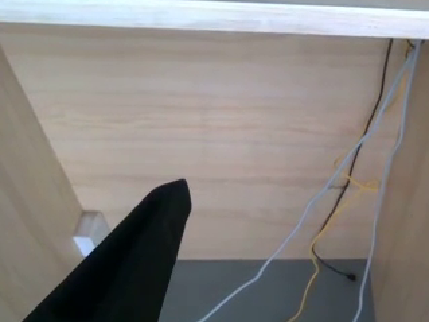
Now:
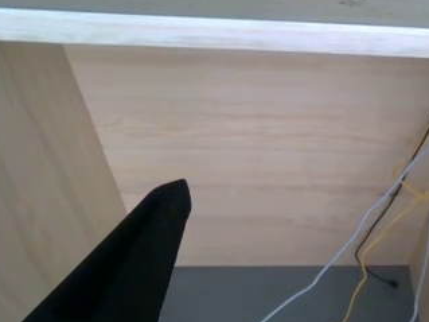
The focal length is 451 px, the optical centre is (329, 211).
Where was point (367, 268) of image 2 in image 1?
[322, 262]
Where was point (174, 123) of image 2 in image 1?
[116, 115]
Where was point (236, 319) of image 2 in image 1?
[191, 312]
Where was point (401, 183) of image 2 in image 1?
[348, 176]
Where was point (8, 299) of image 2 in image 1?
out of view
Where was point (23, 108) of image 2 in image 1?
out of view
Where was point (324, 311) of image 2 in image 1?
[280, 304]
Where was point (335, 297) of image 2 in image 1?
[292, 290]
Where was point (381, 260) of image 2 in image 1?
[339, 254]
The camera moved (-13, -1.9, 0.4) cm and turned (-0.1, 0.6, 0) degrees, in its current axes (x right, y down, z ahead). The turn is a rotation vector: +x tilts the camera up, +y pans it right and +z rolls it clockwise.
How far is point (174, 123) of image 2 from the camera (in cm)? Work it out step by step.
Match in image 1: (116, 115)
Lens distortion: small
Without the rotation = (116, 115) rotated by (0.1, -0.6, 0) degrees = (110, 114)
Disparity in x = 110 - 174 = -64 px
Pixels from centre = 110 - 329 = -219 px
Depth = (focal length · move right - pixels from centre · move ahead) / disparity = (451 · (-13) - (-219) · 0.4) / (-64) = (-5863 - (-87.6)) / (-64) = -5775.4 / (-64) = 90.2 cm
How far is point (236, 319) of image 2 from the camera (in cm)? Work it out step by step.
Match in image 1: (191, 312)
Lens distortion: small
Without the rotation = (191, 312) rotated by (0.1, -0.6, 0) degrees = (186, 312)
Disparity in x = 186 - 236 = -50 px
Pixels from centre = 186 - 329 = -143 px
Depth = (focal length · move right - pixels from centre · move ahead) / disparity = (451 · (-13) - (-143) · 0.4) / (-50) = (-5863 - (-57.2)) / (-50) = -5805.8 / (-50) = 116.1 cm
